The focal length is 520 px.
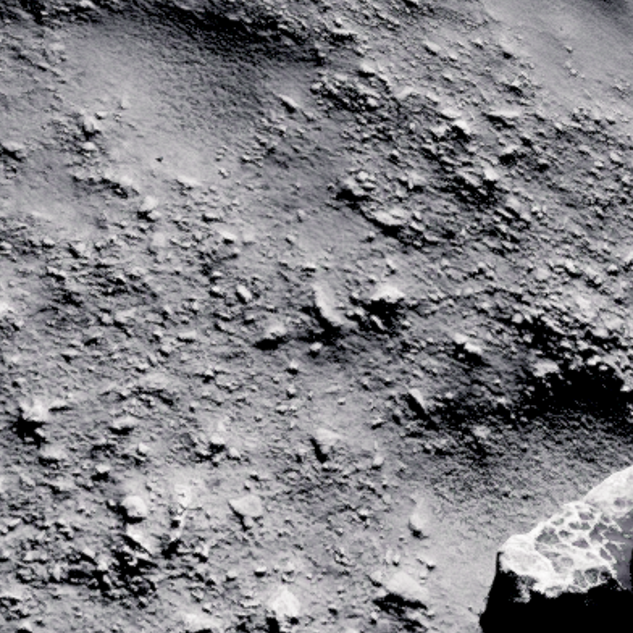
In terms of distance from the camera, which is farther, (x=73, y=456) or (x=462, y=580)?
(x=462, y=580)

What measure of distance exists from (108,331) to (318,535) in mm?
918

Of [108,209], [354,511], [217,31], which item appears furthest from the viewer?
[217,31]

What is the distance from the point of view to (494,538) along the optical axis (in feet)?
5.96

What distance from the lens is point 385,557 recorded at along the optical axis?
1.72 meters

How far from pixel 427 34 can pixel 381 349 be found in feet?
5.95

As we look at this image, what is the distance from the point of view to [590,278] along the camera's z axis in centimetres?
229

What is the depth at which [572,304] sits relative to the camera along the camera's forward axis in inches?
87.3

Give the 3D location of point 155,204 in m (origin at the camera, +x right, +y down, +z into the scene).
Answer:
(-0.59, -0.43, 1.93)

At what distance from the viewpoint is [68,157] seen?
191cm

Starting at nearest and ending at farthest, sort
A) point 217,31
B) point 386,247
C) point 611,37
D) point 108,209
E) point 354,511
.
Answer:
point 354,511, point 108,209, point 386,247, point 217,31, point 611,37

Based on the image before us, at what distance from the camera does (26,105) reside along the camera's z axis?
194cm

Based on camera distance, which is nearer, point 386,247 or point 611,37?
point 386,247

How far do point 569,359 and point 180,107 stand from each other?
6.32 ft

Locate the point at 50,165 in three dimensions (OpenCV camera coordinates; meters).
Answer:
(-0.95, -0.56, 1.89)

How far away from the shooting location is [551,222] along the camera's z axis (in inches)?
92.7

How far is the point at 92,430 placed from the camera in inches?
65.8

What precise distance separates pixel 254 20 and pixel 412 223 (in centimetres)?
126

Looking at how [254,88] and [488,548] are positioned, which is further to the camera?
[254,88]

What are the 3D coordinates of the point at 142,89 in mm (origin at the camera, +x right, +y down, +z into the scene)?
(-708, -939, 2072)

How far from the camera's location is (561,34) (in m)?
2.88

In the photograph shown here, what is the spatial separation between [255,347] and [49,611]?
854 millimetres

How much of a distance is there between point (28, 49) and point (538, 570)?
2.49 meters
